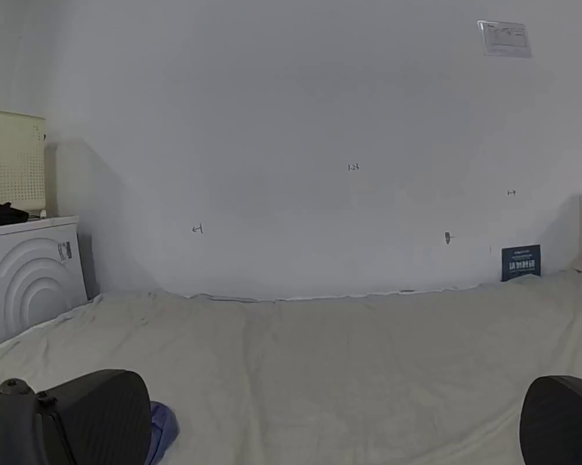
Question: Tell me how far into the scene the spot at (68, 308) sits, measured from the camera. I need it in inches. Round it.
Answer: About 49 inches.

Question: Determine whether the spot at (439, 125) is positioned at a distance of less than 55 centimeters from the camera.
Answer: No.

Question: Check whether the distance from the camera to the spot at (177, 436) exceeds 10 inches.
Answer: Yes.

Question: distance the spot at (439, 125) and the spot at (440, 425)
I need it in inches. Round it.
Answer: About 40 inches.

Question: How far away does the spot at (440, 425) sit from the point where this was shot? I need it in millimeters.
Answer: About 414 millimeters.

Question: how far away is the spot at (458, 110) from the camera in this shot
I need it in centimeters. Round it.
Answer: About 106 centimeters.

